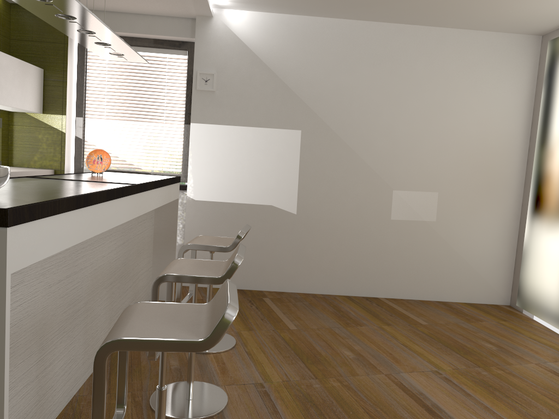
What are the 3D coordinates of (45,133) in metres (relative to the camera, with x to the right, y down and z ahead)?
(-2.34, -0.75, 4.83)

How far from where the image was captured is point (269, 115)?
4788 mm

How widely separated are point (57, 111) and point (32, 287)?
330 cm

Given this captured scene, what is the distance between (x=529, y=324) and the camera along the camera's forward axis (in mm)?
4443

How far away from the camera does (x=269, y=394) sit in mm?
2768

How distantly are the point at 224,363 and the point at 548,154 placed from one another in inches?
139

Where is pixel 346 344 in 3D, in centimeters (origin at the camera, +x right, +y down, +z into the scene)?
(50, 101, 363)

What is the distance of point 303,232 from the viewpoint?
4.92 m

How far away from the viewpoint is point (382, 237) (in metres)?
4.95

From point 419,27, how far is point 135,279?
3563 millimetres

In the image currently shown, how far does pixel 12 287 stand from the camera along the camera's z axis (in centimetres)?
185

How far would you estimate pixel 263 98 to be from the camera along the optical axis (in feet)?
15.6

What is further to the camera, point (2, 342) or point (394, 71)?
point (394, 71)

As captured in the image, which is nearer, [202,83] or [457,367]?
[457,367]

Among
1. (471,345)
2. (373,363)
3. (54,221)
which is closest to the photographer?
(54,221)

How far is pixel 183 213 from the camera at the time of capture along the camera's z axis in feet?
16.3

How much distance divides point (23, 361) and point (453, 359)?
2.78 metres

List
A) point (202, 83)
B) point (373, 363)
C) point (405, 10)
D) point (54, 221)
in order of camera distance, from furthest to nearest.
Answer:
point (202, 83)
point (405, 10)
point (373, 363)
point (54, 221)

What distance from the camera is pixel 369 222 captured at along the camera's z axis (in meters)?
4.93

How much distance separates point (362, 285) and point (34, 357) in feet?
11.4

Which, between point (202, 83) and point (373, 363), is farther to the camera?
point (202, 83)

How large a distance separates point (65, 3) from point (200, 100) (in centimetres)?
251

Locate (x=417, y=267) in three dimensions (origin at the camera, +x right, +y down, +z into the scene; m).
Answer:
(1.43, 0.59, 5.00)
